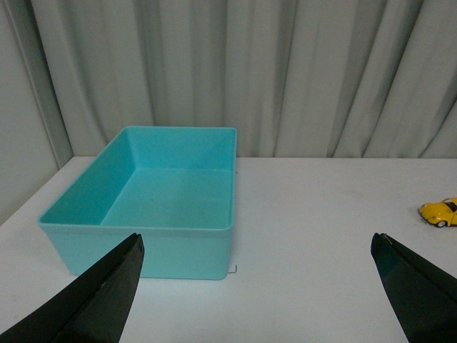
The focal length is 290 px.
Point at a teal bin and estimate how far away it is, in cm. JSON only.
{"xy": [184, 253], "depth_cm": 34.3}
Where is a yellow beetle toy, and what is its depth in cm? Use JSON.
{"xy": [440, 213], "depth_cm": 47.3}
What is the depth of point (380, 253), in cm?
9.7
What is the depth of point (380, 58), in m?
0.543
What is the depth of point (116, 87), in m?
0.548
